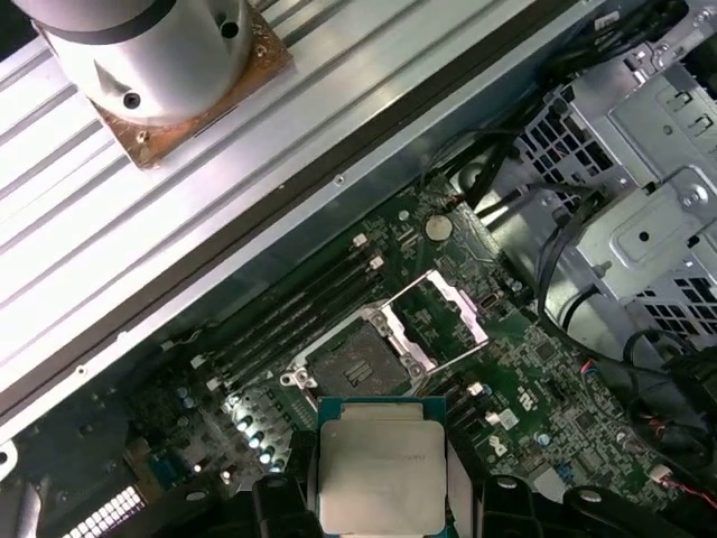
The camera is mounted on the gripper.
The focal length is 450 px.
Operator: Depth check: which is nearer the camera, the spot at pixel (574, 57) or the spot at pixel (213, 251)?
Robot: the spot at pixel (213, 251)
Operator: How far away from the viewer does the spot at pixel (559, 194) sit (millimetres)?
Robot: approximately 344 mm
Operator: What's the 3D distance the spot at pixel (177, 77) to the spot at pixel (559, 194) (millimetres)?
Robot: approximately 300 mm
Operator: In terms of distance to the camera, which is greater: the spot at pixel (424, 39) or the spot at pixel (428, 503)?
Robot: the spot at pixel (424, 39)
Operator: Q: distance between the spot at pixel (428, 503) and the spot at pixel (574, 57) (millimetres)?
Robot: approximately 262 mm
